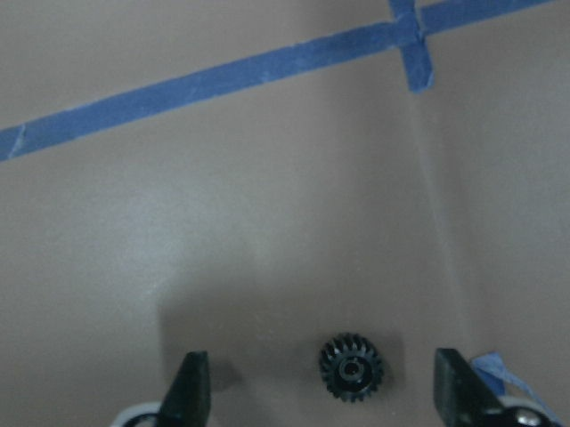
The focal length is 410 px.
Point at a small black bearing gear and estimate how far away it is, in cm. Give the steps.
Pixel: (349, 362)
Edge pixels: (335, 337), (364, 396)
Apparent span = sqrt((364 - 335)**2 + (396 - 337)**2) = 66 px
Actual span ~ 2.3 cm
Distance = focal length * actual span / apparent span = 410 * 2.3 / 66 = 14.3 cm
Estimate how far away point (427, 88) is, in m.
0.146
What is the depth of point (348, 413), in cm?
15.7
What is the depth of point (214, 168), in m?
0.145
